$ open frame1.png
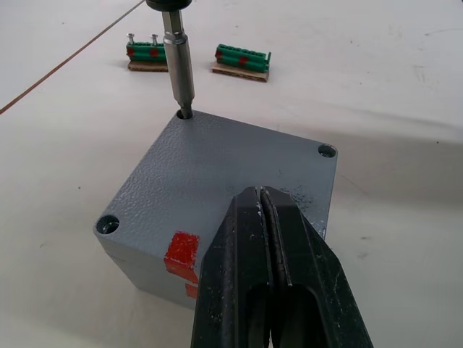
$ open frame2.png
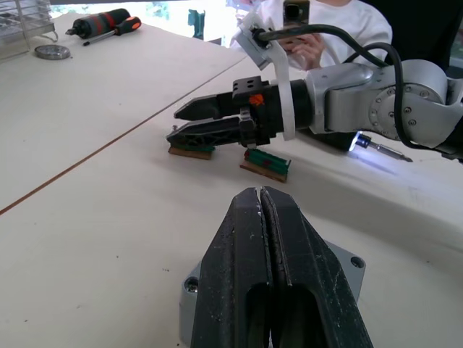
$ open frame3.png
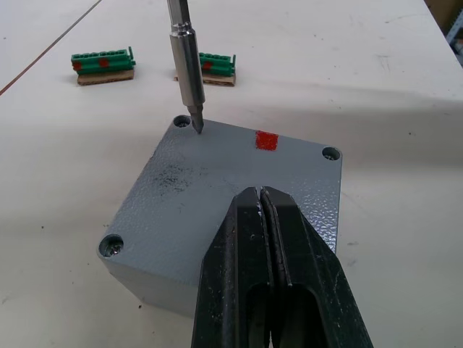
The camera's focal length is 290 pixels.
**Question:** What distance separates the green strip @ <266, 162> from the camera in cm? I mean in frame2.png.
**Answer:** Around 29.5 cm

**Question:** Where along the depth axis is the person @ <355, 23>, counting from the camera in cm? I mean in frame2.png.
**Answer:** Around 85.5 cm

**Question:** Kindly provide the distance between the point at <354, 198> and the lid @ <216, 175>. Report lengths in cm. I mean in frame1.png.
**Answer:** Around 10.3 cm

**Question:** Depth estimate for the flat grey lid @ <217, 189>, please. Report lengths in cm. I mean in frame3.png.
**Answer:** Around 10.6 cm

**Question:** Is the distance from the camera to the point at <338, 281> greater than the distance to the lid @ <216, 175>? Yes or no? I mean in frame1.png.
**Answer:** No

